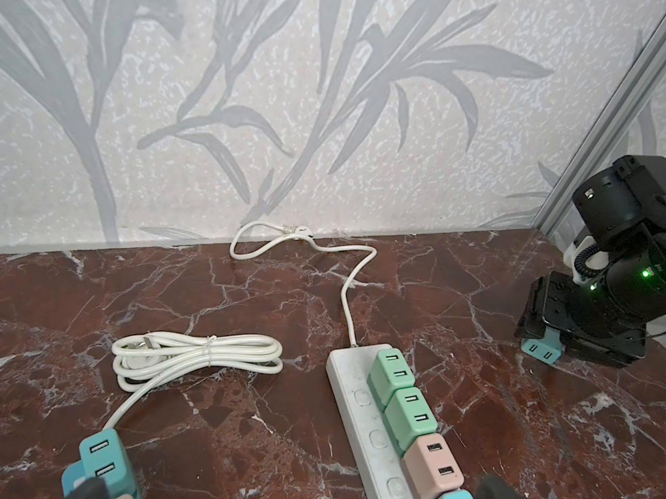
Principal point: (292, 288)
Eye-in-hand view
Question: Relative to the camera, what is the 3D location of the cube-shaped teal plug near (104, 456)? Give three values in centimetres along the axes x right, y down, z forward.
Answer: (-13.7, 11.3, 26.6)

